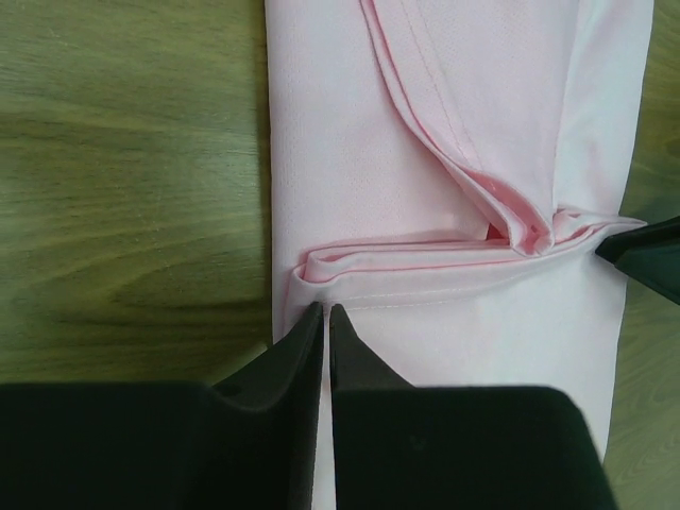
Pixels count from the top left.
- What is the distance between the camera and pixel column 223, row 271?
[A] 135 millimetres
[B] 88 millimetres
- A
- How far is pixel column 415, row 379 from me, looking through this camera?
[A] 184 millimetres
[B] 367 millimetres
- A
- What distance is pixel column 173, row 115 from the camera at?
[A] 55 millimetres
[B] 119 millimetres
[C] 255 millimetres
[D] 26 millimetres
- B
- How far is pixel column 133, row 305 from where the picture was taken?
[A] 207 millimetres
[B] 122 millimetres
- B
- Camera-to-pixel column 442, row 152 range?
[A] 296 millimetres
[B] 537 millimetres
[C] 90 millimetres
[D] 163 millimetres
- D
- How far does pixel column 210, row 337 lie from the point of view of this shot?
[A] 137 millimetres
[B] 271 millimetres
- A
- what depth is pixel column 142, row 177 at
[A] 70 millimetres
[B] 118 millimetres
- B
